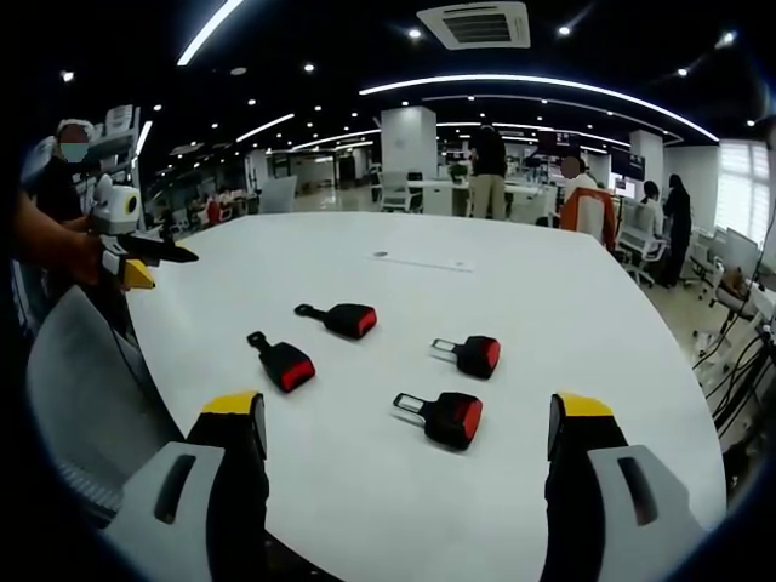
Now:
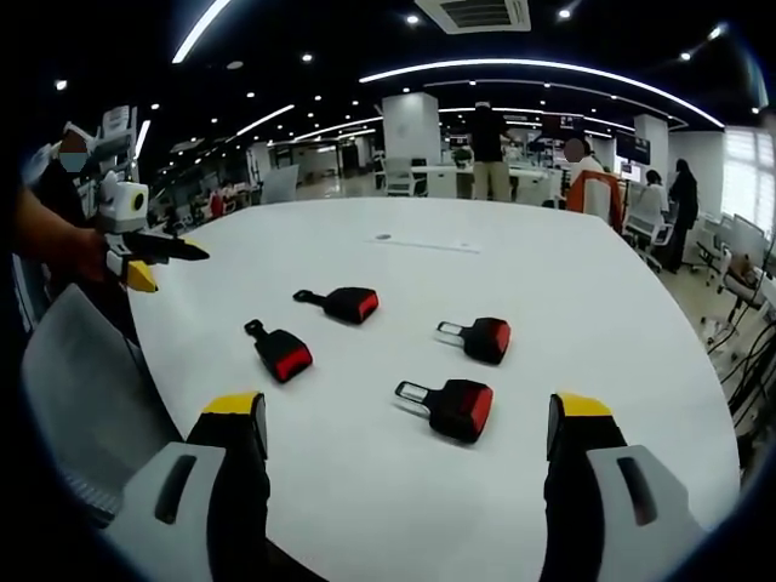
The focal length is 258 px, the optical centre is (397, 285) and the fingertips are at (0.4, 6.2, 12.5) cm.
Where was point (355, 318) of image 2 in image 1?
[355, 333]
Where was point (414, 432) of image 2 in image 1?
[410, 439]
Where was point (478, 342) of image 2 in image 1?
[470, 358]
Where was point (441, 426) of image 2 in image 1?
[435, 434]
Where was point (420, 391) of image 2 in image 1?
[416, 402]
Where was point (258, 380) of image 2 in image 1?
[263, 389]
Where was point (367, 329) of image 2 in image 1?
[366, 344]
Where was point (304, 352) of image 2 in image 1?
[308, 364]
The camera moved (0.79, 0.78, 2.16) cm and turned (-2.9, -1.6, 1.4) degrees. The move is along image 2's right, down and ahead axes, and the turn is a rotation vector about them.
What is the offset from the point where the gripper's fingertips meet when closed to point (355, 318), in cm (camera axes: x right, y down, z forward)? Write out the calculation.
In image 1: (355, 333)
Lens distortion: small
Corrected for the turn = (355, 333) rotated by (2.9, 1.6, -1.4) degrees = (364, 320)
Shift in x = 364 − 355 = 9 px, too small to triangulate
Depth ≈ 34.3 cm
Right of the camera = (x − centre x) × depth ÷ focal length = (355 − 397) × 34.3 ÷ 258 = -5.6 cm
Down from the camera = (y − centre y) × depth ÷ focal length = (318 − 285) × 34.3 ÷ 258 = 4.4 cm
From the fingertips = (right, down, depth) − fingertips = (-5.6, 4.4, 34.3) − (0.4, 6.2, 12.5) = (-6.0, -1.8, 21.8) cm
Would closing now pinch that exact spot? no
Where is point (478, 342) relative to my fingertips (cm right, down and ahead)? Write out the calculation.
In image 1: (470, 358)
Lens distortion: small
Corrected for the turn = (470, 358) rotated by (2.9, 1.6, -1.4) degrees = (478, 343)
Shift in y = 343 − 342 = 1 px, too small to triangulate
Depth ≈ 26.9 cm
Right of the camera ≈ 8.9 cm
Down from the camera ≈ 6.2 cm
From the fingertips = (right, down, depth) − fingertips = (8.9, 6.2, 26.9) − (0.4, 6.2, 12.5) = (8.5, 0.0, 14.4) cm
Would closing now pinch that exact spot? no
